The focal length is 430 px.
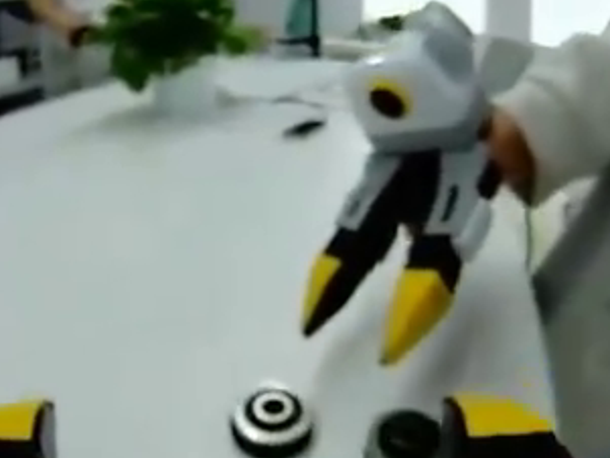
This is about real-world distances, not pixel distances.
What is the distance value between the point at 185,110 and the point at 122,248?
54.2cm

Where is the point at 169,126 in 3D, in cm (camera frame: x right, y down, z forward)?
(-25.7, -19.6, 77.6)

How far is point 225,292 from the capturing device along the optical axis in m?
0.327

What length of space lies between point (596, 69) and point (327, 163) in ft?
1.295

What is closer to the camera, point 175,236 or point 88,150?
point 175,236

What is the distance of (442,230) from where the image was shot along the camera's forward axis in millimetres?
219

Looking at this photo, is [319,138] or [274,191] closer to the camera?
[274,191]

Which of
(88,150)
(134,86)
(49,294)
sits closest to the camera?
(49,294)

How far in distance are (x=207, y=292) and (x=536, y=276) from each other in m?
0.294

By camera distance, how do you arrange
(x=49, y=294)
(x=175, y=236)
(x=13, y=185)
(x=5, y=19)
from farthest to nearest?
(x=5, y=19) > (x=13, y=185) > (x=175, y=236) > (x=49, y=294)

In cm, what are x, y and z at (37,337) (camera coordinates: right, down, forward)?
(-18.7, 8.1, 25.7)

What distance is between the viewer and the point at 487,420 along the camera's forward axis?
0.096 m

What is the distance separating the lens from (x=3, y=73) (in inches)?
77.91

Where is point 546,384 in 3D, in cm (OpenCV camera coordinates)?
(16.5, 10.4, 24.4)

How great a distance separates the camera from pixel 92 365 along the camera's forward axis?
243 mm

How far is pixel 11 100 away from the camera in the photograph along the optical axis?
7.474ft

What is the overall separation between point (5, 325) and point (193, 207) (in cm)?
24.4

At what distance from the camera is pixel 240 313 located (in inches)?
12.04

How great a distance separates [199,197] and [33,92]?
2725mm

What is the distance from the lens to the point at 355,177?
557 mm

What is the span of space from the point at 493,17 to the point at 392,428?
203.26 inches

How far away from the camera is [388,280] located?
1.152 ft

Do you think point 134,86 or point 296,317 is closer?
point 296,317
